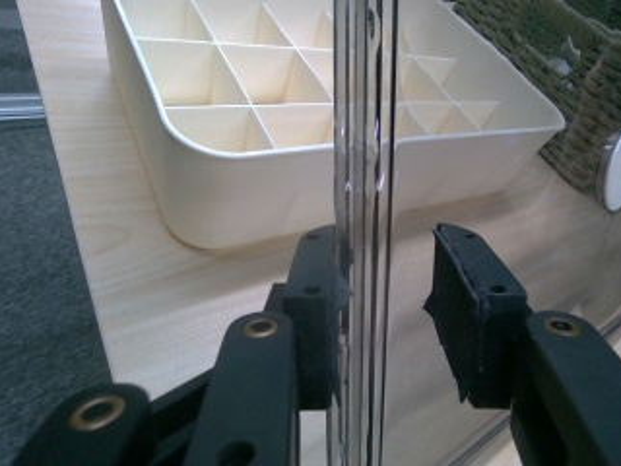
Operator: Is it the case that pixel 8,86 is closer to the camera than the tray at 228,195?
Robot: no
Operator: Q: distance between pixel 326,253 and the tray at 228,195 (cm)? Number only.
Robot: 11.5
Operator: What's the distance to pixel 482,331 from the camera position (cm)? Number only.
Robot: 7.1
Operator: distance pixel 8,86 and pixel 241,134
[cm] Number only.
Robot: 119.6
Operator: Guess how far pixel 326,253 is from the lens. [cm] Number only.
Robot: 9.0
